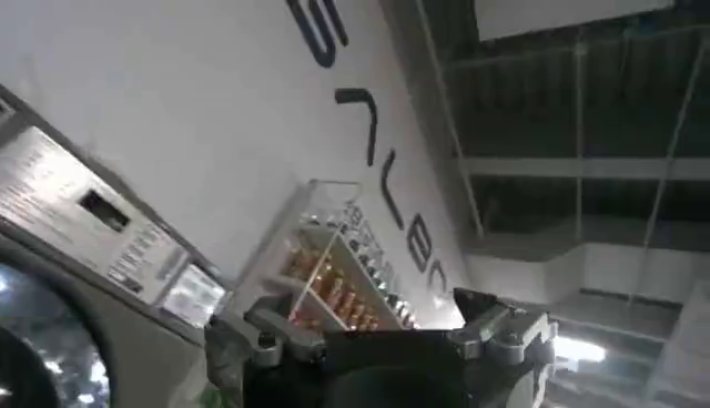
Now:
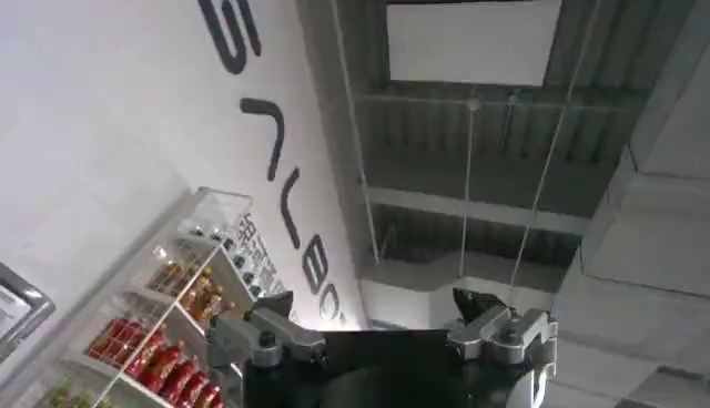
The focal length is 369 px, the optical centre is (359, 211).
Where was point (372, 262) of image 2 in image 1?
[475, 236]
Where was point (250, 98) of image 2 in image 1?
[342, 88]
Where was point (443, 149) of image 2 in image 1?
[545, 106]
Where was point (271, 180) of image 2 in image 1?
[370, 164]
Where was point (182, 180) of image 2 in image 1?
[294, 174]
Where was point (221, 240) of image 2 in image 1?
[337, 226]
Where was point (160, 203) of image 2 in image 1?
[279, 198]
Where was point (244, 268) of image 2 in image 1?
[360, 251]
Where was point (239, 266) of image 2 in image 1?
[355, 250]
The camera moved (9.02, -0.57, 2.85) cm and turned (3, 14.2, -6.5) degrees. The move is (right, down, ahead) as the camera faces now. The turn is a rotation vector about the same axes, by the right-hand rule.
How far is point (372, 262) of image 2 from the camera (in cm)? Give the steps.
In image 1: (475, 236)
Lens distortion: small
With the camera's turn undone = (475, 236) rotated by (-3, -14.2, 6.5) degrees = (376, 261)
Parallax in x = 376 - 372 = 4 px, too small to triangulate
Depth ~ 610.0 cm
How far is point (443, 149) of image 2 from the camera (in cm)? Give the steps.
In image 1: (545, 106)
Lens distortion: small
With the camera's turn undone = (545, 106) rotated by (-3, -14.2, 6.5) degrees = (448, 149)
Parallax in x = 448 - 443 = 5 px, too small to triangulate
Depth ~ 483.2 cm
